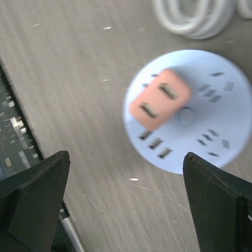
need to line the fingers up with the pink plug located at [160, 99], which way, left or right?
Right.

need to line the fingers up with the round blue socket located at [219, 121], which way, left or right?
Right.

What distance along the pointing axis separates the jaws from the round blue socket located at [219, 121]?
4.3cm.

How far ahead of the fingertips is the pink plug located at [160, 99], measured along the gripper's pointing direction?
2.7cm.

